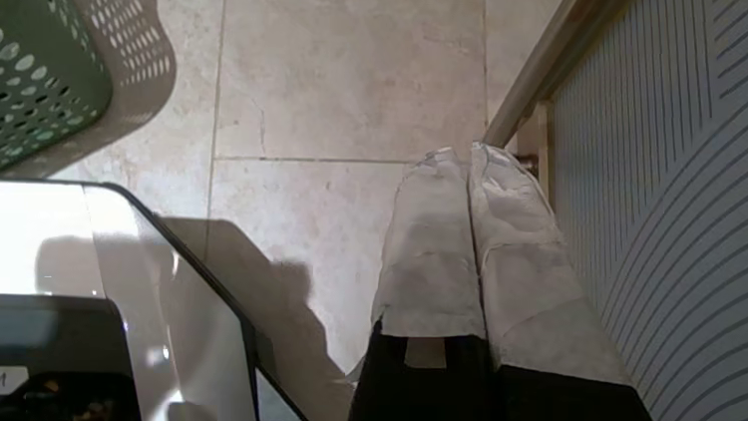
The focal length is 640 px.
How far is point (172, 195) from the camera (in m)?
0.75
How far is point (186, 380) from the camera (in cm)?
48.5
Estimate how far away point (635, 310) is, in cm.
44.6
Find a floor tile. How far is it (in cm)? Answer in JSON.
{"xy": [353, 41], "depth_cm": 80.2}
